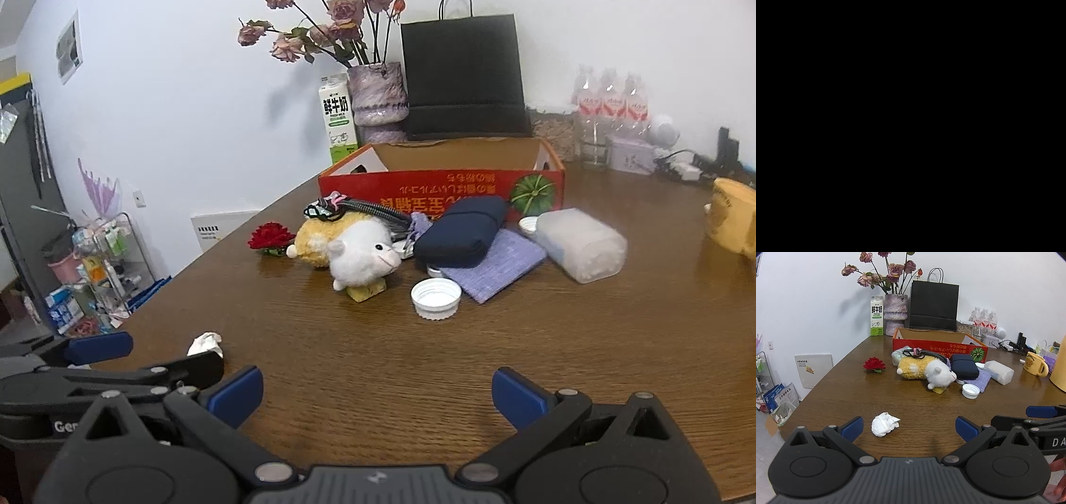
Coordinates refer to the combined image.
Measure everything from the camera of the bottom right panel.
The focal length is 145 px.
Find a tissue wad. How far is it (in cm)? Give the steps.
Position in the image: (885, 424)
Edge pixels: (879, 414), (890, 432)
Span in the image = √((890 − 879)² + (432 − 414)²) = 21 px
Real span ≈ 3.2 cm
Distance = focal length × real span / span in the image = 145 × 3.2 / 21 = 22.1 cm
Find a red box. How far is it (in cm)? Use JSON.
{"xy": [940, 346], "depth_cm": 45.0}
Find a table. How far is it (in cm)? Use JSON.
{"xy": [922, 407], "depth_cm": 27.9}
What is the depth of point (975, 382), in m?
0.344
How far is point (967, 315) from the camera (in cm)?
81.2
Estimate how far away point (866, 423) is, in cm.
23.3
